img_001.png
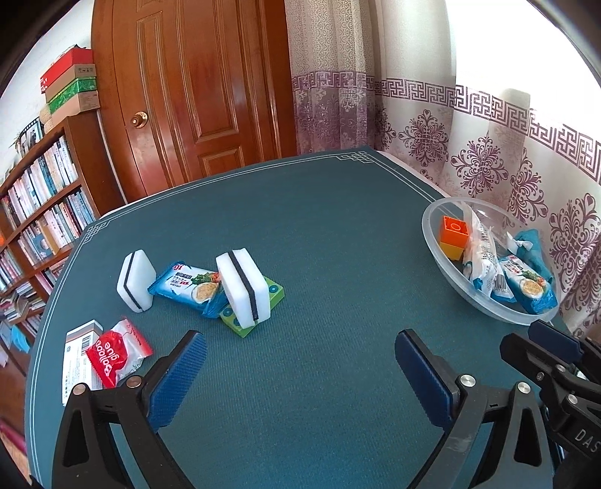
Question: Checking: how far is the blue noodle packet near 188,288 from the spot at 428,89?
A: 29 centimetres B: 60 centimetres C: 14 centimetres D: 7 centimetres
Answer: B

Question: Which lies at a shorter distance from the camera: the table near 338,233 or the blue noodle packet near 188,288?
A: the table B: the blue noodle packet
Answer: B

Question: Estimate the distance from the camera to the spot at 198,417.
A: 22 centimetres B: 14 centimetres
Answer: B

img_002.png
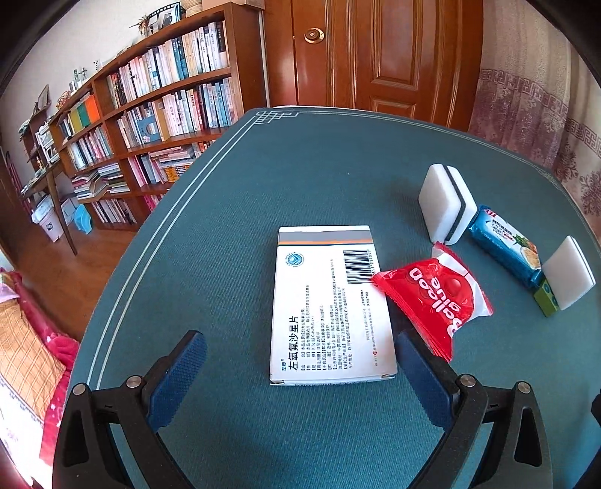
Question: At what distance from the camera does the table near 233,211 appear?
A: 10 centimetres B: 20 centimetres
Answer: B

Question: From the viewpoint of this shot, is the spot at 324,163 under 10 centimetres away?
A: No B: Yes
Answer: A

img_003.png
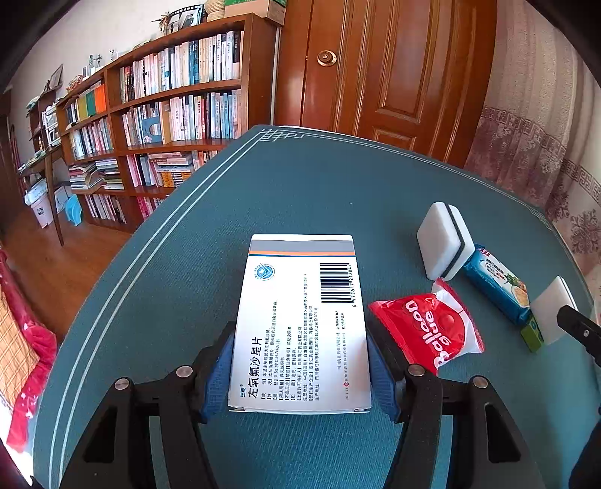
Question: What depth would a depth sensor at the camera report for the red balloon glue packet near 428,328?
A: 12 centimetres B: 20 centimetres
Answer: A

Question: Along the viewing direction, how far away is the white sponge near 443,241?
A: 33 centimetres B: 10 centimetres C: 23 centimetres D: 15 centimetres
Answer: D

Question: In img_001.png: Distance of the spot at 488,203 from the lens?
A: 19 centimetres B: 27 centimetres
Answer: B

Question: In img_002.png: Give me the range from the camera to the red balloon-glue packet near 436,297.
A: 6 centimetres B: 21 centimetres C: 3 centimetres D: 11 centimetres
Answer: D

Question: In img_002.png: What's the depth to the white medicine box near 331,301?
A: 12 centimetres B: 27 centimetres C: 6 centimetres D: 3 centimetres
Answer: A

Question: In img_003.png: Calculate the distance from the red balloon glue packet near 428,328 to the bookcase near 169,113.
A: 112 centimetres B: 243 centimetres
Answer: A

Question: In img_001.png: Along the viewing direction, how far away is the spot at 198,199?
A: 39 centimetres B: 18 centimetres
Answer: A

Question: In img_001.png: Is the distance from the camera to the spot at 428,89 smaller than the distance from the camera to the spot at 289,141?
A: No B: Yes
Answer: B

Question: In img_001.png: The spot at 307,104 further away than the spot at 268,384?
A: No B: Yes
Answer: B

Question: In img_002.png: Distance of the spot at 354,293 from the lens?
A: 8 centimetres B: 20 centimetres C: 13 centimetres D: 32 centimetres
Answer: C

